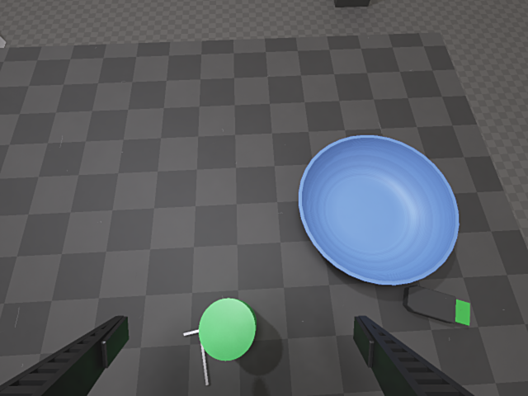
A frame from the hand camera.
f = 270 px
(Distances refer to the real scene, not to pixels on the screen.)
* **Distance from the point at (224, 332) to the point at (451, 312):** 19.7cm
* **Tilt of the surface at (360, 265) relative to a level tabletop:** 42°
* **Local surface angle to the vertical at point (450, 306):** 89°
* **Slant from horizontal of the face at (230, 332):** 0°
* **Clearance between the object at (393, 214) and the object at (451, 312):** 1.6cm
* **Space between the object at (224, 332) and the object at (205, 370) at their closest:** 0.7cm
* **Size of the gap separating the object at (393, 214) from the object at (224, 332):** 7.5cm
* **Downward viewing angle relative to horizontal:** 69°
